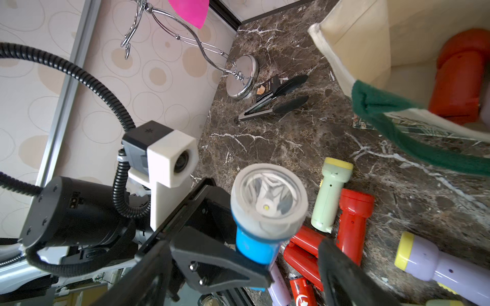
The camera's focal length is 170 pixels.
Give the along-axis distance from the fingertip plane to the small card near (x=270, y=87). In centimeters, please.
About 44 centimeters.
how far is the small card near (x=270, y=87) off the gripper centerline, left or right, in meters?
Right: 0.07 meters.
